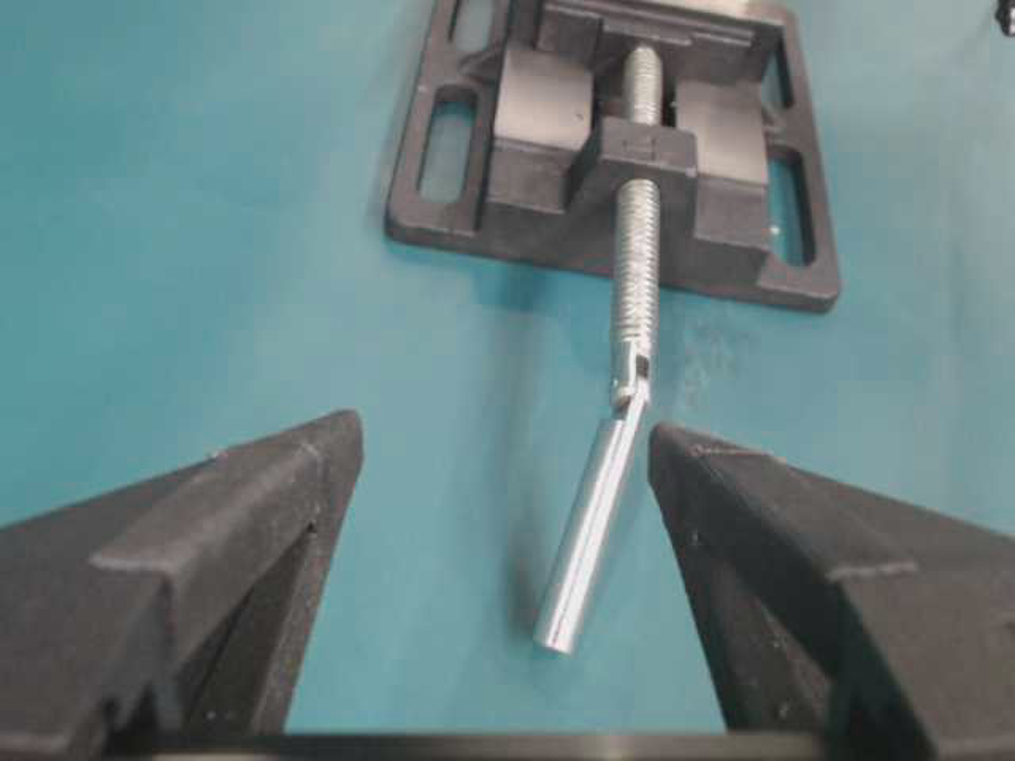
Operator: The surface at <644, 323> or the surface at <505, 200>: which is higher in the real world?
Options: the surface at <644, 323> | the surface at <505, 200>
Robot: the surface at <644, 323>
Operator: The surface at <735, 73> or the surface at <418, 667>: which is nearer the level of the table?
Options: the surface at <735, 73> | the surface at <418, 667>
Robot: the surface at <418, 667>
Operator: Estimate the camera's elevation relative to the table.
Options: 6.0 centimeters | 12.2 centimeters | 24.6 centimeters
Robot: 24.6 centimeters
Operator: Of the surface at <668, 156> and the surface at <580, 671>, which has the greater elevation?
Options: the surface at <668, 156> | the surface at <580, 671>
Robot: the surface at <668, 156>
